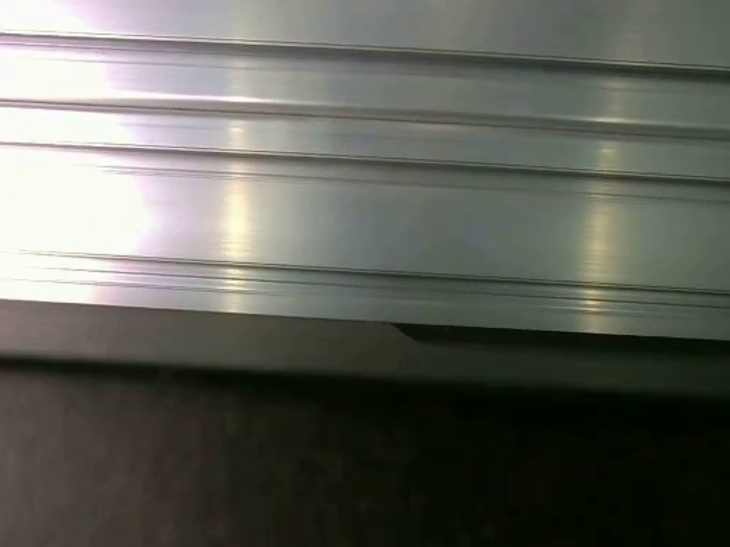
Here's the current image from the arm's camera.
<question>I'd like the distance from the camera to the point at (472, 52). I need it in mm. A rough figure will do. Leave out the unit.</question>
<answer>188</answer>
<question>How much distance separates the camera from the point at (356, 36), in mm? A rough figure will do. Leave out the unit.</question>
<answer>191</answer>
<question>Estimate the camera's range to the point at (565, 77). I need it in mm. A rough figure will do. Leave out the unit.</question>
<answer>186</answer>
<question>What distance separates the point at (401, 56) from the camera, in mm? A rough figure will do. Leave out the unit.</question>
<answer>190</answer>
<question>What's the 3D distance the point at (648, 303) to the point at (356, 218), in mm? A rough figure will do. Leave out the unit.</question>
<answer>102</answer>
